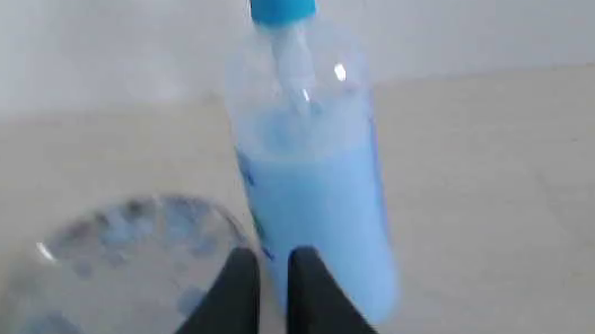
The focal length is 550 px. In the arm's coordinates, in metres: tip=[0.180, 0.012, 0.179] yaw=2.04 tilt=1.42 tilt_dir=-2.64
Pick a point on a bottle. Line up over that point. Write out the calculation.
Bottle: at (299, 110)
Spot straight below the gripper: below the image
Offset right in the image ≈ 0.005 m
Offset up in the image ≈ 0.187 m
Image right, in the arm's axes = (cos(yaw), sin(yaw)) = (cos(2.04), sin(2.04)) = (-0.452, 0.892)
Image up, in the arm's axes = (-sin(yaw), cos(yaw)) = (-0.892, -0.452)
Move = offset right * image right + offset up * image up = 0.005 * (-0.452, 0.892) + 0.187 * (-0.892, -0.452) = (-0.169, -0.080) m
Goal = tip + move = (0.180, 0.012) + (-0.169, -0.080) = (0.011, -0.068) m
Length of the move = sqrt((-0.169)^2 + (-0.080)^2) = 0.187 m
Lined up before moving (within 0.02 m)? 0.187 >= 0.02, so no
